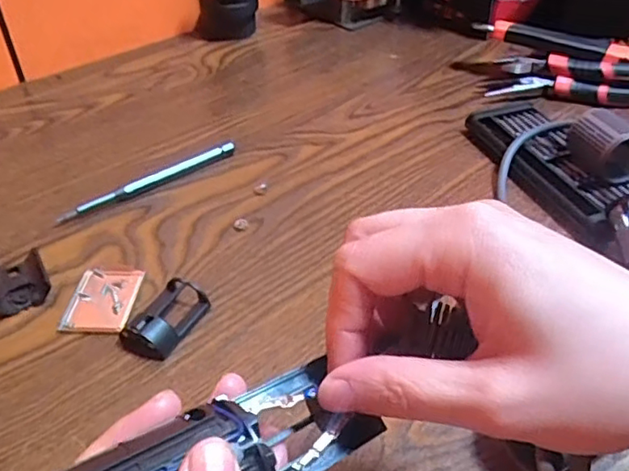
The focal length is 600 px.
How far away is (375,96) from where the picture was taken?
53.0 centimetres

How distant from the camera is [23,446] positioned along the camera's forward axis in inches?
11.15

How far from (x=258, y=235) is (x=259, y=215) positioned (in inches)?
0.77

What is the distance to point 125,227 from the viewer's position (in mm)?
400

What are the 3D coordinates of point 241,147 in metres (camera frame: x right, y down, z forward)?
(-0.057, -0.068, 0.467)

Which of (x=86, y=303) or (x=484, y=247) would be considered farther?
(x=86, y=303)

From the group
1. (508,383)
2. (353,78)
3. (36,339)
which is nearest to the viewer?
(508,383)

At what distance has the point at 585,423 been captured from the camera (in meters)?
0.151

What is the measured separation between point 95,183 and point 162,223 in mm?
71

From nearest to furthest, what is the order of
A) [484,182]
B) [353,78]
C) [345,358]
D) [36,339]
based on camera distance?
[345,358]
[36,339]
[484,182]
[353,78]

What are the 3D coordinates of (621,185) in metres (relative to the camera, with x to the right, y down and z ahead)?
(0.212, -0.035, 0.408)

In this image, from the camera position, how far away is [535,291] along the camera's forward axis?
6.07 inches

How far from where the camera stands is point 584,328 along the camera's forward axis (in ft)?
0.500

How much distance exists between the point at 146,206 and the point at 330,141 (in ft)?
0.508

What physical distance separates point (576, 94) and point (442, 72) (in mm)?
122

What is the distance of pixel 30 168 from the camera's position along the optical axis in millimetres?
452

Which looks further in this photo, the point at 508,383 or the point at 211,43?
the point at 211,43

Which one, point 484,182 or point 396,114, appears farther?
point 396,114

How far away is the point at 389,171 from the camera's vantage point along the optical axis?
0.449 meters

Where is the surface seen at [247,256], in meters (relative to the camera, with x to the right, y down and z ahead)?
(-0.042, 0.013, 0.381)

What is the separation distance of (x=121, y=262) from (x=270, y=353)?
119 millimetres

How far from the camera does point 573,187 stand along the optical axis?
0.411 m

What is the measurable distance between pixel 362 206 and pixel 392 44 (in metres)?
0.273
